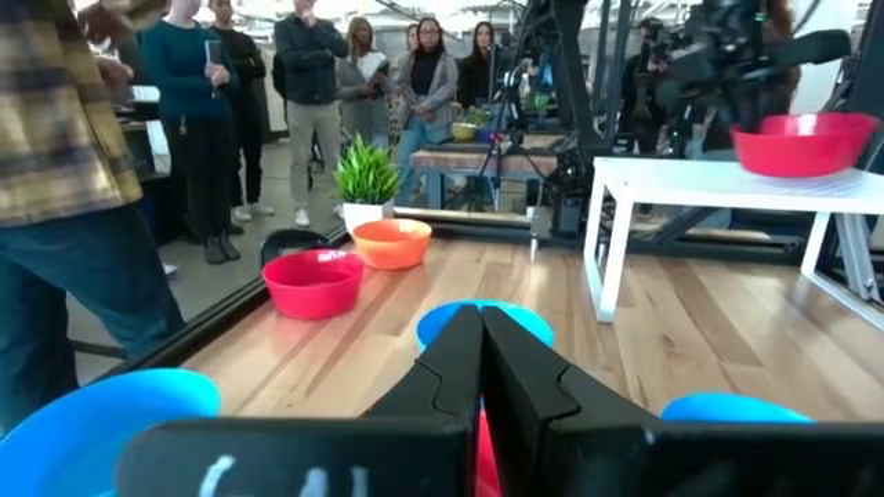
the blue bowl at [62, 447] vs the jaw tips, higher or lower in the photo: Lower.
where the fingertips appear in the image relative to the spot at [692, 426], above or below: Above.
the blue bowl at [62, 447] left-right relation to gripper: Left.
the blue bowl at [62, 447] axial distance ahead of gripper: 139 millimeters.
